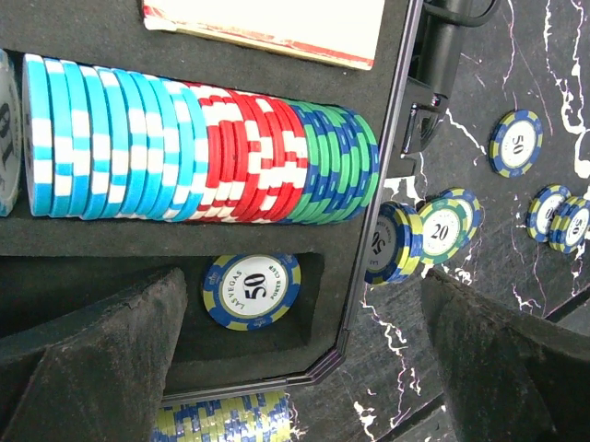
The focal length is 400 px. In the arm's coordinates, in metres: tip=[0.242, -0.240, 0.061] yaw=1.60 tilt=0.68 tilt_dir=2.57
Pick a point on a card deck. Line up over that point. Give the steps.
Card deck: at (275, 23)
Spot straight below the gripper: (291, 261)
Error right in the image ~ -0.015 m
Error up in the image ~ 0.082 m
Image right, in the arm's axes = (cos(yaw), sin(yaw)) = (cos(1.60), sin(1.60)) = (-0.029, 1.000)
Image up, in the arm's axes = (-sin(yaw), cos(yaw)) = (-1.000, -0.029)
Move = error right * image right + error up * image up = -0.015 * (-0.029, 1.000) + 0.082 * (-1.000, -0.029) = (-0.082, -0.017) m
Target = tip + move = (0.242, -0.240) + (-0.082, -0.017) = (0.160, -0.257) m
Distance to move = sqrt((-0.082)**2 + (-0.017)**2) = 0.084 m
Lined up before moving (within 0.02 m)? 0.084 >= 0.02, so no
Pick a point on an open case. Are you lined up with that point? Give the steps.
Open case: at (137, 238)
Spot straight below the gripper: (291, 261)
Error right in the image ~ -0.054 m
Error up in the image ~ 0.025 m
Image right, in the arm's axes = (cos(yaw), sin(yaw)) = (cos(1.60), sin(1.60)) = (-0.029, 1.000)
Image up, in the arm's axes = (-sin(yaw), cos(yaw)) = (-1.000, -0.029)
Move = error right * image right + error up * image up = -0.054 * (-0.029, 1.000) + 0.025 * (-1.000, -0.029) = (-0.023, -0.055) m
Target = tip + move = (0.242, -0.240) + (-0.023, -0.055) = (0.219, -0.295) m
Distance to move = sqrt((-0.023)**2 + (-0.055)**2) = 0.060 m
Lined up (within 0.02 m)? 0.060 >= 0.02, so no
